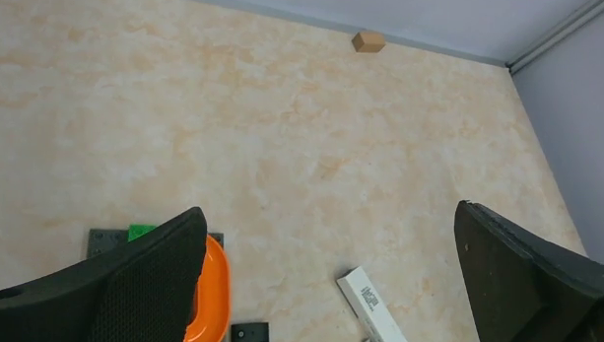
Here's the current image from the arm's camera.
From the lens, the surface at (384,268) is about 55.5 cm away.
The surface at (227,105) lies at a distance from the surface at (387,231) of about 27.2 cm.
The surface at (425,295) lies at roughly 56.7 cm from the camera.
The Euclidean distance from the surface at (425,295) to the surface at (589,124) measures 56.4 cm.
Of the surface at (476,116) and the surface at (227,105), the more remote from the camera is the surface at (476,116).
